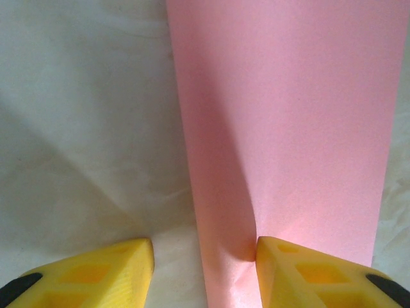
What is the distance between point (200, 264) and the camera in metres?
0.101

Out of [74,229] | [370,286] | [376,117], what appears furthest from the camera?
[376,117]

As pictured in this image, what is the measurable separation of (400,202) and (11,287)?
0.160 meters

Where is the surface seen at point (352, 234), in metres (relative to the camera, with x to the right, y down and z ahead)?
(0.074, 0.038, 0.122)

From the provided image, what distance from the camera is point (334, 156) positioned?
4.09 inches

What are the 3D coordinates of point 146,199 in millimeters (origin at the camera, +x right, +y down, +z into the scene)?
(-18, 15, 85)

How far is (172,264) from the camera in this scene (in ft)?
0.317

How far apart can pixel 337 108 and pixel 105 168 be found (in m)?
0.088

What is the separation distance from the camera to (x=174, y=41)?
0.240 feet

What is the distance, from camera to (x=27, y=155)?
7.1 cm

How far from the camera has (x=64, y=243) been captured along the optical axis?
0.082 meters

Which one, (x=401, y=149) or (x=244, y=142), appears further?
(x=401, y=149)

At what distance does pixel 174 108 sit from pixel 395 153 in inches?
4.10

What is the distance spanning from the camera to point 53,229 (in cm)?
7.9

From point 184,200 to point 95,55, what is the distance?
0.174ft

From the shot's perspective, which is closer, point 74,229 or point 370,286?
point 370,286

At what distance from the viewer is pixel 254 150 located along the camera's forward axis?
0.301 ft
